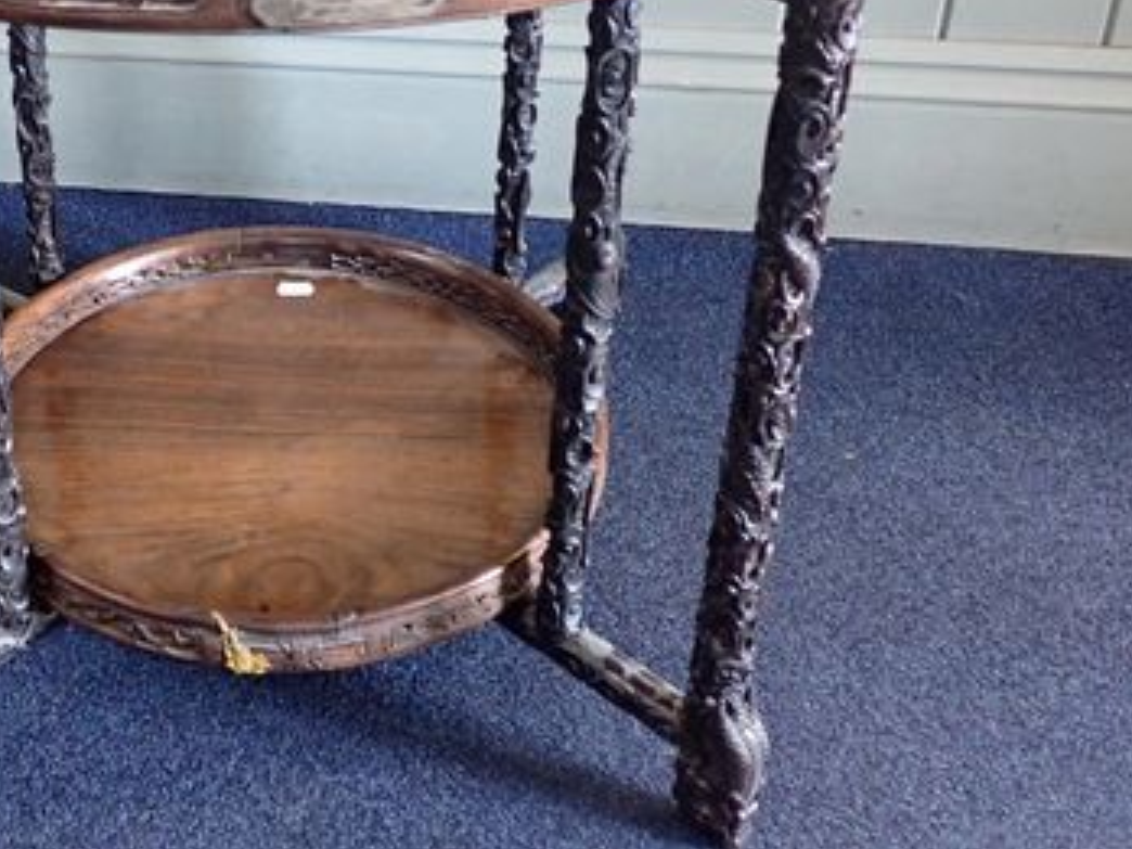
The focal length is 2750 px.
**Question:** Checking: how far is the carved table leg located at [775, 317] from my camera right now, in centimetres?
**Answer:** about 149.7 centimetres

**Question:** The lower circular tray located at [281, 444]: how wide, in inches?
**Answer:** about 13.9 inches

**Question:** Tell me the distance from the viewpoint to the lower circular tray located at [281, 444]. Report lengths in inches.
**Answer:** about 73.6 inches

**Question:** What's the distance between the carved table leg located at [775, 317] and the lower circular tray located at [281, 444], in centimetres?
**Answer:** about 46.5 centimetres

